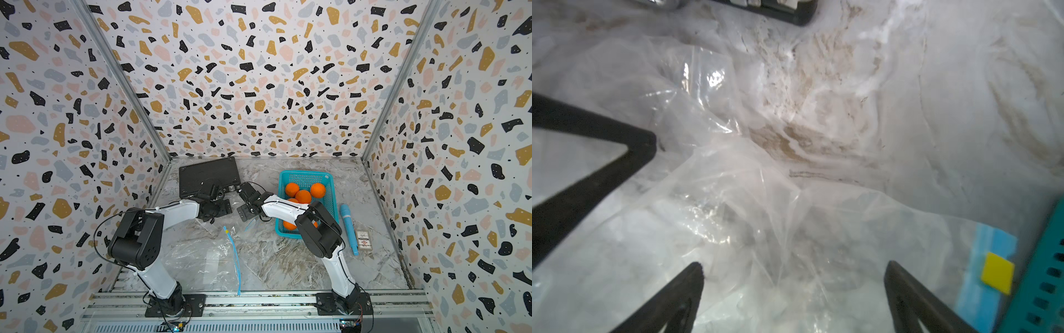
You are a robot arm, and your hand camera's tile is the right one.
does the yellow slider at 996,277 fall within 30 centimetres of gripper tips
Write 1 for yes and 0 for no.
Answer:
1
